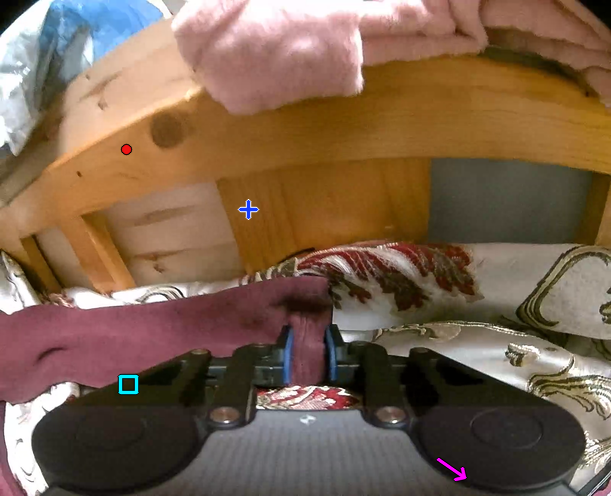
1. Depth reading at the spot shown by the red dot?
around 126 mm
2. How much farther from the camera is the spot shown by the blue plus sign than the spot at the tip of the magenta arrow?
around 135 mm
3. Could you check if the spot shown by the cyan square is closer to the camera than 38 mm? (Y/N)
N
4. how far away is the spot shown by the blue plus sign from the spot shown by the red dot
around 84 mm
